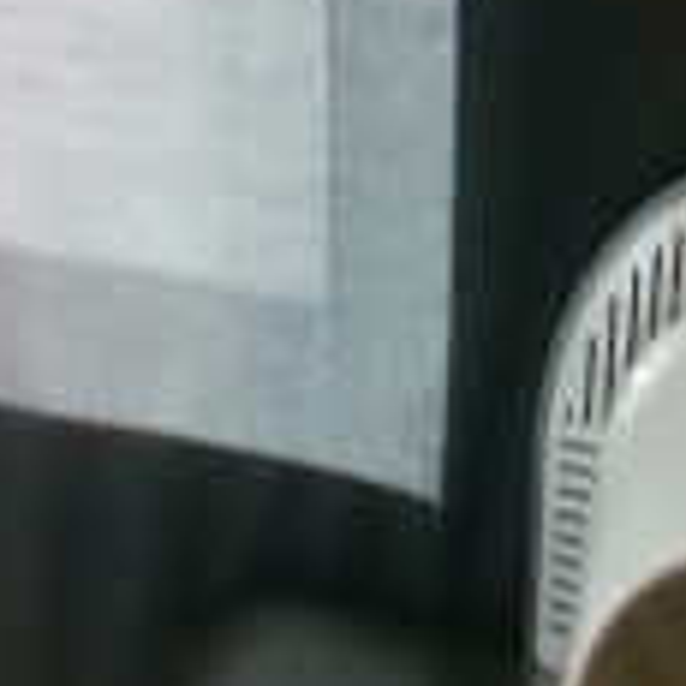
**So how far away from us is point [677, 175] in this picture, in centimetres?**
41.8

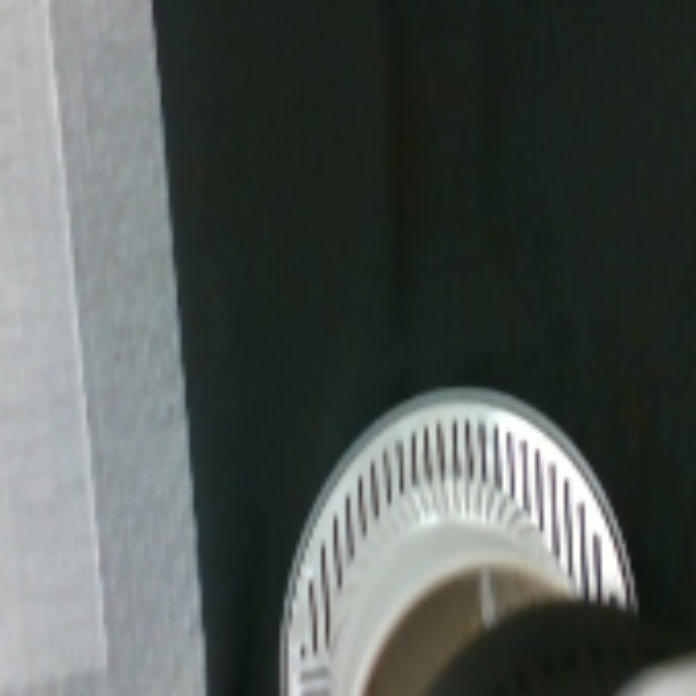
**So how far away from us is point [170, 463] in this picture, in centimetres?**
43.6

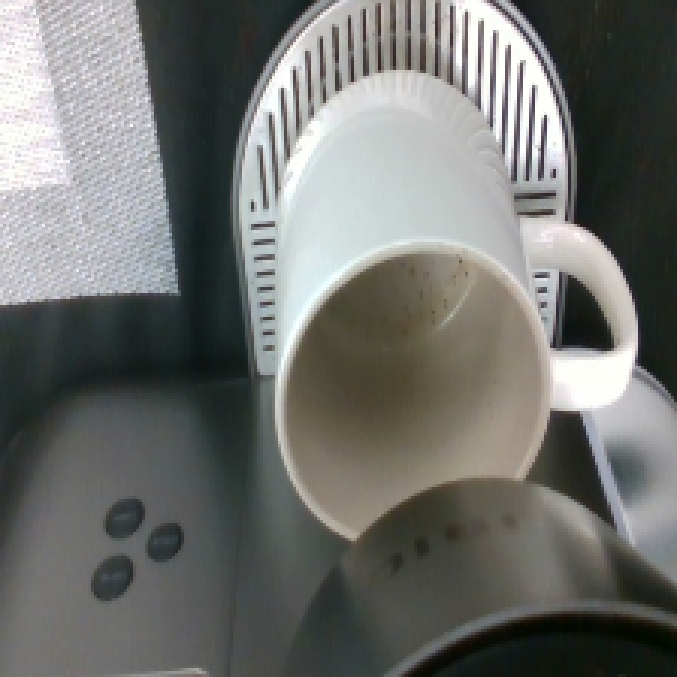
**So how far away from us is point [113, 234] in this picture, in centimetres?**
35.3

